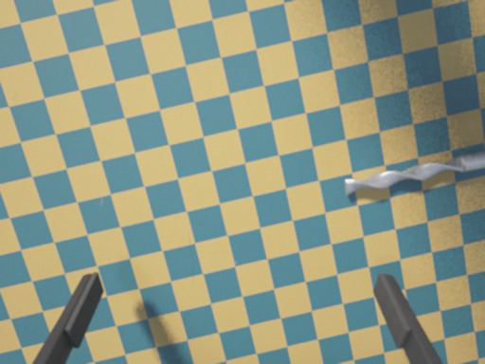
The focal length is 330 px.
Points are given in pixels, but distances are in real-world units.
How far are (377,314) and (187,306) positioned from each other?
82 millimetres

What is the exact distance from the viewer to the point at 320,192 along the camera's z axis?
133 millimetres

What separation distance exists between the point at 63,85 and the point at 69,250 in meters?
0.065

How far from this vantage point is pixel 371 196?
0.439 ft

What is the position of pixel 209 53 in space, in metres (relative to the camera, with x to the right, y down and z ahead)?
(-0.013, -0.048, 0.123)

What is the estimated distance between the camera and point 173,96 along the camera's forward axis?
12.5cm

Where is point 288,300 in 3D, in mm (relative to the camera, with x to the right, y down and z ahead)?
(20, 51, 139)

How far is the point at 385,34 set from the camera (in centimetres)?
12.4

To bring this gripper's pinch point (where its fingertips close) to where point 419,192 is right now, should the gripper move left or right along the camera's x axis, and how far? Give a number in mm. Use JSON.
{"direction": "right", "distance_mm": 74}

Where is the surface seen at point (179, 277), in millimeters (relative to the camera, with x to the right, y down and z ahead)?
(-26, 40, 136)

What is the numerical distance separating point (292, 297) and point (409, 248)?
5.3 cm

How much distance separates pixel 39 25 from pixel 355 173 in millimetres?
132

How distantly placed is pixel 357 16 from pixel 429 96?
42 mm

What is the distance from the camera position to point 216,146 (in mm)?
128

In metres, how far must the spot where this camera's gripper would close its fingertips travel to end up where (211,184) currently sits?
0.039

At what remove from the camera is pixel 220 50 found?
123 millimetres

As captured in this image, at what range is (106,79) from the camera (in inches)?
4.85

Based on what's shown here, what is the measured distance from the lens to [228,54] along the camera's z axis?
0.123 metres

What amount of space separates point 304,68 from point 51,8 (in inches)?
3.76

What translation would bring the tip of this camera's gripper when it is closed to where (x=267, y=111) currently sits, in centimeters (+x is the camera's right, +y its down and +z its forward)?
(1.1, -6.4, 0.7)

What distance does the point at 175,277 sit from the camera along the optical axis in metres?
0.136
